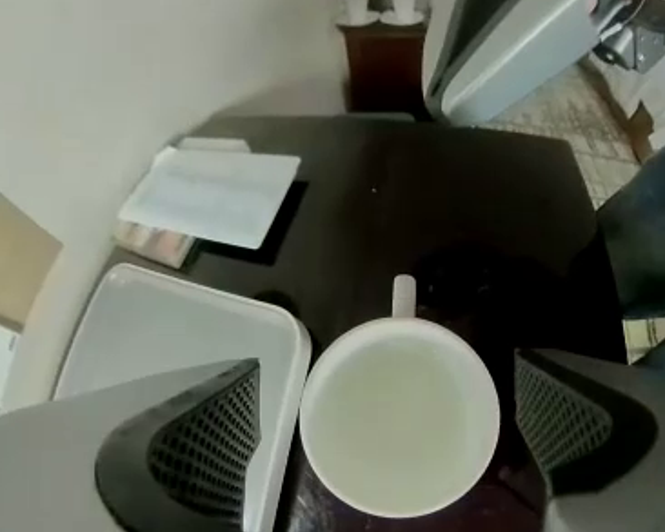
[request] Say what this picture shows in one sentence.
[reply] A white mug of pale liquid stands between two gripper fingers on a dark table, beside a light-colored tray.
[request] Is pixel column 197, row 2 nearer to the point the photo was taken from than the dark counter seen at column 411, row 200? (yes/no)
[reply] no
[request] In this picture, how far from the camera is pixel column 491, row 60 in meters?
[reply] 0.073 metres
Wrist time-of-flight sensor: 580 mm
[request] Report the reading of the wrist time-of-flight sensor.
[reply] 580 mm
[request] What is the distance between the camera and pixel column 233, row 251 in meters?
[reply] 0.269 metres
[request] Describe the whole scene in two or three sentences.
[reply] A gripper with two textured fingers is positioned around a white mug holding pale liquid on a dark, glossy table. To the left are a light-colored tray and a flat white item resting near the wall. In the background are a reddish-brown piece of furniture with white items on top and part of some light grey equipment.
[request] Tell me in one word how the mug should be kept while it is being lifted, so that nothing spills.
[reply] Upright
